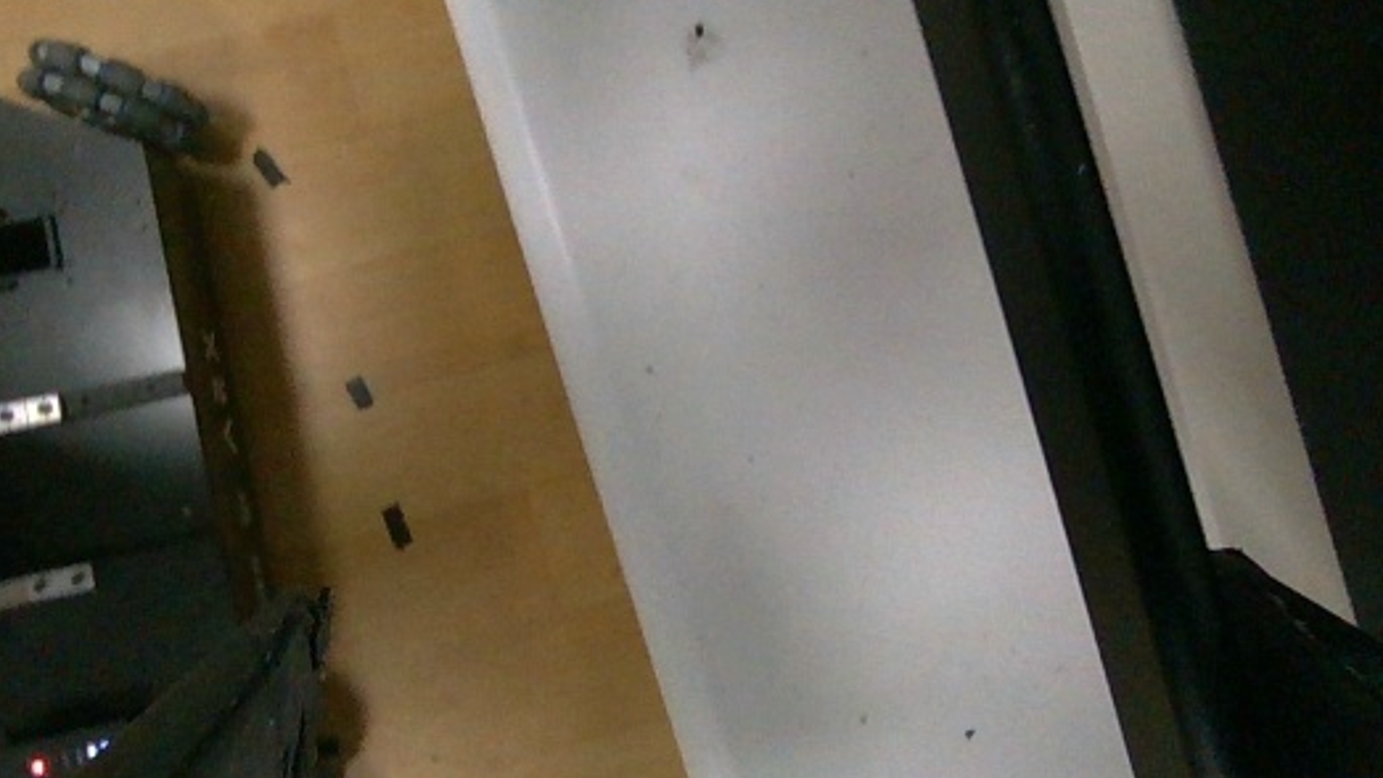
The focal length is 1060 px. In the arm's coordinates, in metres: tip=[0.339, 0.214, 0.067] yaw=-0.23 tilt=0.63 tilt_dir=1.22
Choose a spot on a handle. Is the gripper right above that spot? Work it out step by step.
Handle: pixel (1022, 239)
Going straight down, the gripper lands at: (595, 515)
Offset right in the picture ≈ 0.024 m
Offset up in the picture ≈ 0.031 m
Picture right, in the arm's axes = (cos(yaw), sin(yaw)) = (cos(-0.23), sin(-0.23)) = (0.974, -0.228)
Picture up, in the arm's axes = (-sin(yaw), cos(yaw)) = (0.228, 0.974)
Move = offset right × picture right + offset up × picture up = 0.024 × (0.974, -0.228) + 0.031 × (0.228, 0.974) = (0.030, 0.025) m
Target = tip + move = (0.339, 0.214) + (0.030, 0.025) = (0.369, 0.239) m
Length of the move = √(0.030² + 0.025²) = 0.039 m
Lined up (within 0.02 m)? 0.039 ≥ 0.02, so no
